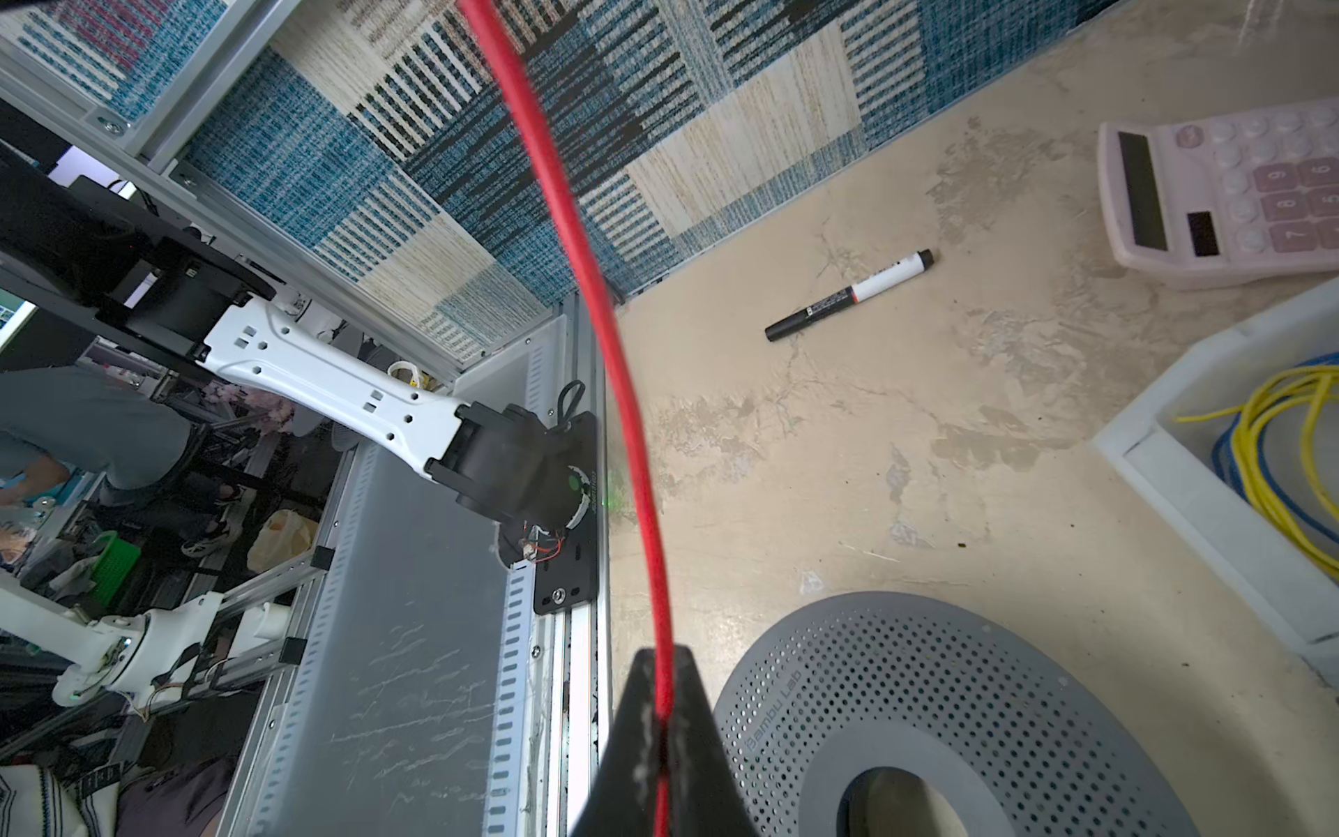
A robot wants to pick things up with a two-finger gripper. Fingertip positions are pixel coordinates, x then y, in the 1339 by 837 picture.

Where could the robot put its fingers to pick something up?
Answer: [[833, 285], [869, 323]]

